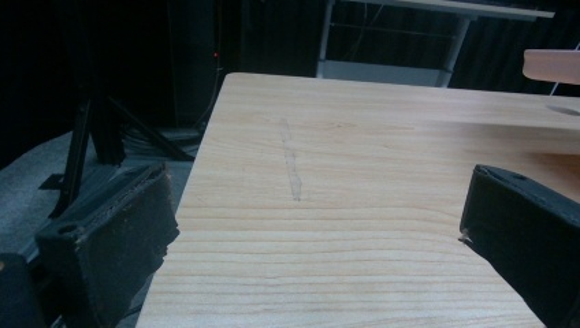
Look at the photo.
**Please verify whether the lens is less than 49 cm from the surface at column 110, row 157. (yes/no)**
no

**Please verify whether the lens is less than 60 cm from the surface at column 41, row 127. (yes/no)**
no

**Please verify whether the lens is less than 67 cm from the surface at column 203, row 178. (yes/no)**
yes

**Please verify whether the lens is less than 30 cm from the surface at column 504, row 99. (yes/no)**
no

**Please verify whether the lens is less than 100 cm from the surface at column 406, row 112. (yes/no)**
yes

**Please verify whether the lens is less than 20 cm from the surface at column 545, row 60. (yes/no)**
no

